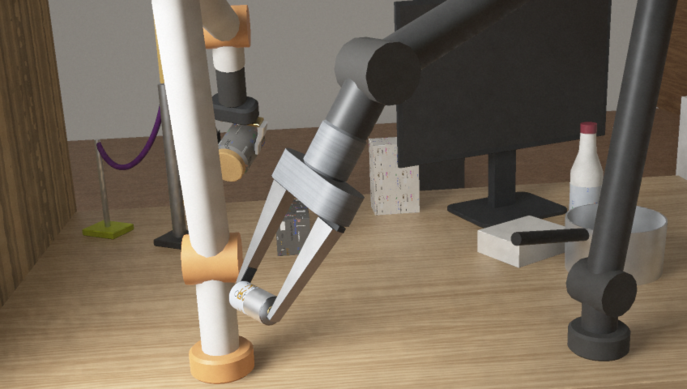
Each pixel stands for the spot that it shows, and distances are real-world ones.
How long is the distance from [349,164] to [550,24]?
1.024 m

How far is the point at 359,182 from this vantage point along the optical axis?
4526 mm

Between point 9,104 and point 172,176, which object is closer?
point 9,104

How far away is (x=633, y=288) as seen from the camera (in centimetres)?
114.7

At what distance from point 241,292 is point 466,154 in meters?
0.916

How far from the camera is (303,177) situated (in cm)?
87.8

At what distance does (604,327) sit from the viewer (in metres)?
1.158

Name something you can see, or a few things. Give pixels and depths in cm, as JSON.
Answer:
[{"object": "battery", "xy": [252, 301], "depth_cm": 90.2}]

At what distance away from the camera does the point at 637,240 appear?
1.379m

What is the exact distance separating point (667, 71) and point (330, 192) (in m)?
5.736

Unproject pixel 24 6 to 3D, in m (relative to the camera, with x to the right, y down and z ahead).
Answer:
(-0.633, -0.374, 1.656)

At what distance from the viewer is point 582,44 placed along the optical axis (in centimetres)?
179.7

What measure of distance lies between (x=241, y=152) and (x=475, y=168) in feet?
11.078

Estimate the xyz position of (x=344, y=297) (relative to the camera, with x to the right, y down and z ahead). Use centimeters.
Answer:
(0.2, 17.3, 140.9)

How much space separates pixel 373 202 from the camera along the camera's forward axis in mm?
1839

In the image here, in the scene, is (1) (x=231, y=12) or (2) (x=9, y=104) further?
(2) (x=9, y=104)

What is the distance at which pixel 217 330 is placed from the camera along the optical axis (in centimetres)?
113.4

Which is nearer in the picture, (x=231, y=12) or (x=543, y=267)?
(x=231, y=12)
